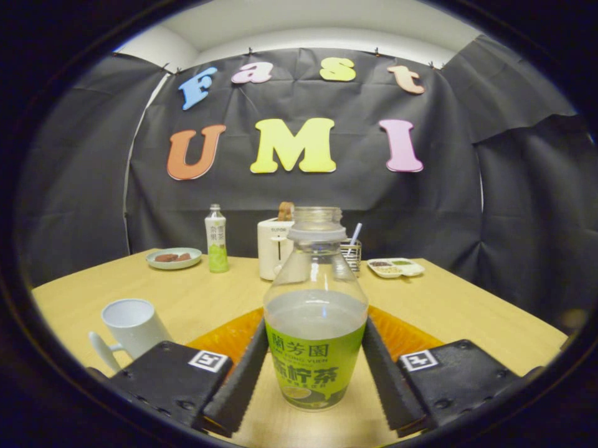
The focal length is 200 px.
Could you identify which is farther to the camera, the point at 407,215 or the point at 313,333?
the point at 407,215

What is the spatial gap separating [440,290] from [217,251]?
1.967 feet

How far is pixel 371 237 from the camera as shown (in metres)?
0.751

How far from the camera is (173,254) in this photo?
2.187ft

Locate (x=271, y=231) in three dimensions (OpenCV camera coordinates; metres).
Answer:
(-0.063, 0.020, 0.464)

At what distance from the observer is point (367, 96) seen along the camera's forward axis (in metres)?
0.737

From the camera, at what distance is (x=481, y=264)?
2.061 ft

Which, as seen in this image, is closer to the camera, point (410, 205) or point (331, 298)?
point (331, 298)

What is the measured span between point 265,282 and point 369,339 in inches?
17.09

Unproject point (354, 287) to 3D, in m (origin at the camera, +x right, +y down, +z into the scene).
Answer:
(0.031, 0.042, 0.107)

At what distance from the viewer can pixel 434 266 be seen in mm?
533

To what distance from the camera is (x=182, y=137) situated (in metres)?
0.794

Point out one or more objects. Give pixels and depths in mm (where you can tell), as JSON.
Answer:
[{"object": "small wire holder", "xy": [352, 255]}, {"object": "white toaster", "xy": [274, 249], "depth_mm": 467}, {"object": "wooden table", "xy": [461, 311], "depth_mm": 244}, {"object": "white cup", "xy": [132, 323]}, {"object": "orange coaster", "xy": [408, 336], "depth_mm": 84}, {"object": "divided snack tray", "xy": [395, 267], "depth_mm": 511}]

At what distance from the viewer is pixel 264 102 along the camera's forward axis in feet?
2.547

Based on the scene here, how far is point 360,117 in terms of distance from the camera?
745mm

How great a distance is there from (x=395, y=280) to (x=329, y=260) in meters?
0.445

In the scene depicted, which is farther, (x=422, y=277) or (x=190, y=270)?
(x=190, y=270)

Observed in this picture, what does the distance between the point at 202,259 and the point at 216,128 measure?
675mm
